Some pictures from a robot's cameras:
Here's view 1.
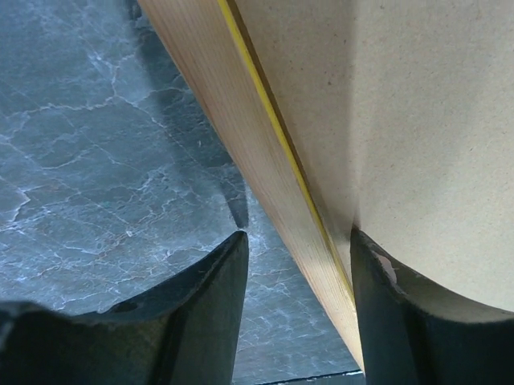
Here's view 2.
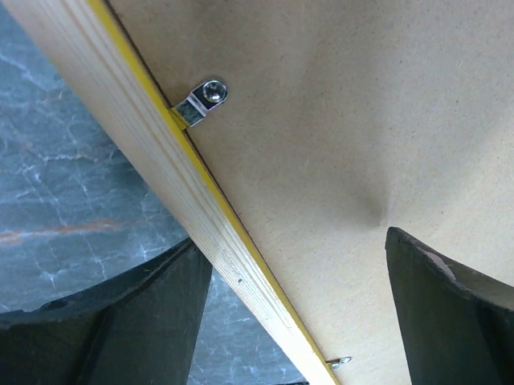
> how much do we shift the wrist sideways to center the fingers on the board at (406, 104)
right by 3.8 centimeters
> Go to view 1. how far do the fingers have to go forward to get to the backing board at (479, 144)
roughly 1.2 centimeters
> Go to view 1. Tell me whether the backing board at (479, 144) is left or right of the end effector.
right
